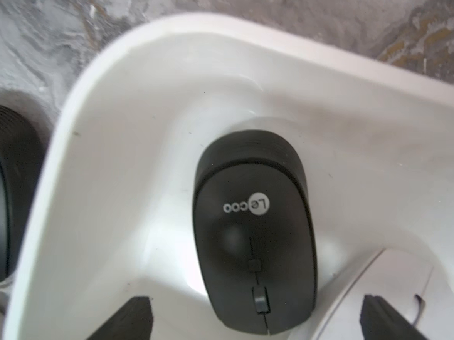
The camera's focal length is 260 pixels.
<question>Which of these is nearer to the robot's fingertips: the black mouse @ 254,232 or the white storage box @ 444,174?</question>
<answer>black mouse</answer>
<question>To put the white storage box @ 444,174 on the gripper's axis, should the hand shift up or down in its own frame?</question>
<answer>up</answer>
